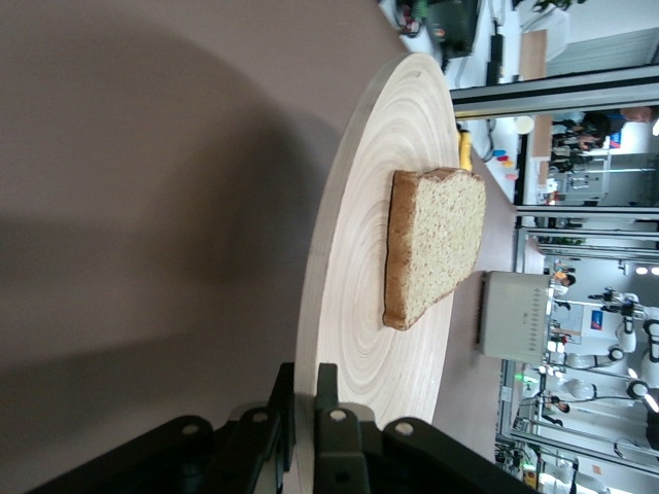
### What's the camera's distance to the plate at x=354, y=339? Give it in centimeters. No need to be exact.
24

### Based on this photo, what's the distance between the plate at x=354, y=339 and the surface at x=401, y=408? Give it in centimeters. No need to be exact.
11

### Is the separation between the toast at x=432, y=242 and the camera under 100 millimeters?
no

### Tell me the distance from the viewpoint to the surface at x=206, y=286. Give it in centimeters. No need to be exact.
26

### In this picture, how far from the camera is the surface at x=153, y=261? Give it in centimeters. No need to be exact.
22

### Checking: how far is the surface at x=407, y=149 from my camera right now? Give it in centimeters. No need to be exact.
27

